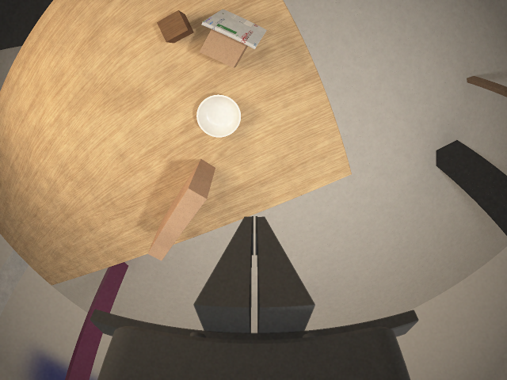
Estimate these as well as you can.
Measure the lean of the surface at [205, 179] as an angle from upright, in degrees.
0
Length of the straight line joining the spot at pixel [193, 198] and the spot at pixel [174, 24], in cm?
30.1
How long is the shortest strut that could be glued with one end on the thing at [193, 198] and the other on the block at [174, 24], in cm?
24.3
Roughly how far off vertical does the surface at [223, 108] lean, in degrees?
88
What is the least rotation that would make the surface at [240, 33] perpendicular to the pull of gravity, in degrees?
61
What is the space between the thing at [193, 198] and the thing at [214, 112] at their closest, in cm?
6.5
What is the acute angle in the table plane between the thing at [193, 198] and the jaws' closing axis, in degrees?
53
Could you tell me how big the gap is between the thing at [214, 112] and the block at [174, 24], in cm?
12.4
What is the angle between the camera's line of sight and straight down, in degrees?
34
